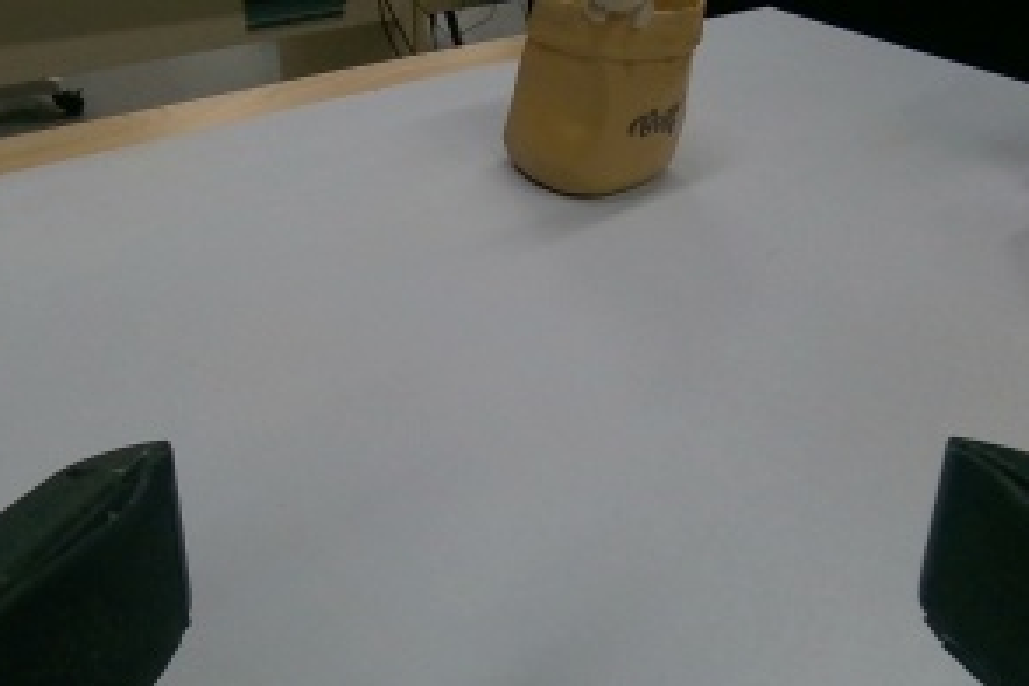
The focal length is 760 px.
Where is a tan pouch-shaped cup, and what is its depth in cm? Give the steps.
Position in the image: (593, 127)
Endpoints: (518, 71), (685, 108)
Span in pixels = sqrt((685 - 518)^2 + (108 - 71)^2) = 171 px
True span: about 7.7 cm
Depth = focal length * true span / span in pixels = 760 * 7.7 / 171 = 34.2 cm
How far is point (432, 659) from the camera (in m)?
0.17
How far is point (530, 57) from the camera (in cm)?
32.9
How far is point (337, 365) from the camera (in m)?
0.25
